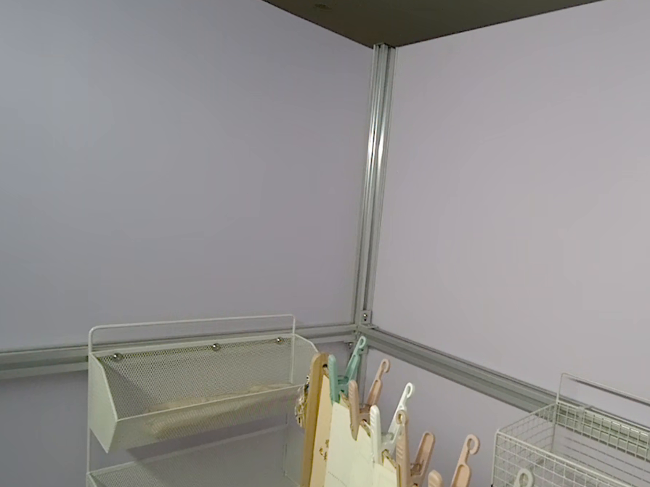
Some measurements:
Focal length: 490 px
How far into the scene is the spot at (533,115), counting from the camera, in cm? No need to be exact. About 73 centimeters.
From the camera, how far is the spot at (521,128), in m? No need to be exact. Estimated at 0.75 meters.
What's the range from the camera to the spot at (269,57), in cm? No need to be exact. Estimated at 91 centimeters.
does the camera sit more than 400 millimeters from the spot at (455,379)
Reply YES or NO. YES
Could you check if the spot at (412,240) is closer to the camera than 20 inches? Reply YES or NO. NO
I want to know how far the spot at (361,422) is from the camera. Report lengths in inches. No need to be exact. Somewhere near 19 inches.
